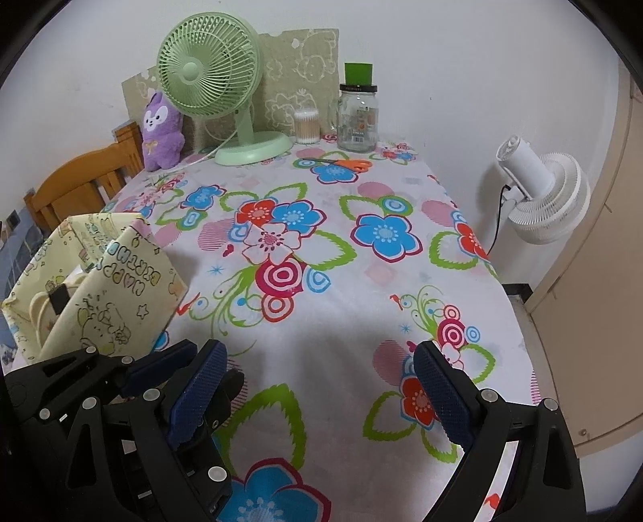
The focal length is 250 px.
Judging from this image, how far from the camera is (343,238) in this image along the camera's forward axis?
10.61 inches

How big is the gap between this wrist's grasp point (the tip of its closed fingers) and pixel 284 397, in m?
0.065

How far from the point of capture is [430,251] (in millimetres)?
253

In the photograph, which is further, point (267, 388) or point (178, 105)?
point (178, 105)

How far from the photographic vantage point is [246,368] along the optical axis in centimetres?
17.6

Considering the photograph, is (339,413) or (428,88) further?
(428,88)

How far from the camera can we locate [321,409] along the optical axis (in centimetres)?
15.3

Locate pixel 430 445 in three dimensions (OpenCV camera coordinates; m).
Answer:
(0.076, 0.117, 0.128)

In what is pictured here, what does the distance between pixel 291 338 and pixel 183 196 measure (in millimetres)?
335

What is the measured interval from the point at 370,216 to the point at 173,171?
1.510ft

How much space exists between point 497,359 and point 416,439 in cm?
10.1

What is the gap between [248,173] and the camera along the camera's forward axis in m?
0.400

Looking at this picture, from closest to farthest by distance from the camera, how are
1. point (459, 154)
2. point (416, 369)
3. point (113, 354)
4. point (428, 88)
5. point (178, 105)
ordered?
point (416, 369), point (113, 354), point (178, 105), point (428, 88), point (459, 154)

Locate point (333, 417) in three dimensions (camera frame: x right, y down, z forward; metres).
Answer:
(0.010, 0.097, 0.149)

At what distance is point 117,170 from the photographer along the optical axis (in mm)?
546

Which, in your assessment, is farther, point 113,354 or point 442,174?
point 442,174

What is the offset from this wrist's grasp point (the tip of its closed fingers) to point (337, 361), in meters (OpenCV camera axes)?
(0.012, 0.028, 0.048)

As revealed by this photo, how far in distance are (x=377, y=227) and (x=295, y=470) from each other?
25.5 centimetres

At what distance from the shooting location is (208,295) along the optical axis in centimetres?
22.4

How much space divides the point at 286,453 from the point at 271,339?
9.1cm

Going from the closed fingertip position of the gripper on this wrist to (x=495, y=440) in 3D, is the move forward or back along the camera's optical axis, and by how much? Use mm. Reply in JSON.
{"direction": "back", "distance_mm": 86}

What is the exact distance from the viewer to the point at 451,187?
632 millimetres

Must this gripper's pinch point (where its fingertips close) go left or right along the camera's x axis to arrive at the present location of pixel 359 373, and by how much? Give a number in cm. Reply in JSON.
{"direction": "right", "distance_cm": 2.9}

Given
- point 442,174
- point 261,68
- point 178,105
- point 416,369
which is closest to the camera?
point 416,369

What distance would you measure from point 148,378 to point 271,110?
0.609 metres

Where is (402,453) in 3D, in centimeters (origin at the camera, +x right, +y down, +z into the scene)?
(5.5, 11.9, 12.7)

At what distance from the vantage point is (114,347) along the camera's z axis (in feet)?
0.442
